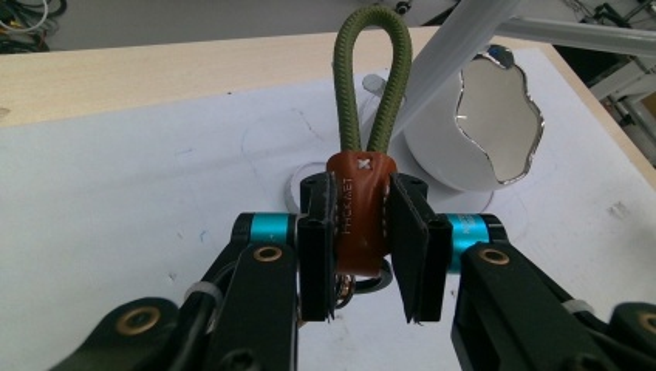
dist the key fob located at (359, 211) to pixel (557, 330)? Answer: 5.5 cm.
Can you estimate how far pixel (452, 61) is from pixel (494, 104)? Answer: 22.1 cm.
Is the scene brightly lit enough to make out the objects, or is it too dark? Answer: Bright enough to make out
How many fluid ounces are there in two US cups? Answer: 16 fluid ounces
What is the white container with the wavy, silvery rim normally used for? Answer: It is normally used for holding things, such as small items or food.
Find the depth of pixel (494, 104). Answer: 33.3 cm.
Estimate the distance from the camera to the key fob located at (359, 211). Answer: 9.8 cm.
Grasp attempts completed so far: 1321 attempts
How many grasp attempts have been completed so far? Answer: 1321 attempts
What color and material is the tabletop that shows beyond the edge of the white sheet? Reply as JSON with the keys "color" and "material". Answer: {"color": "light tan", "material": "wood"}
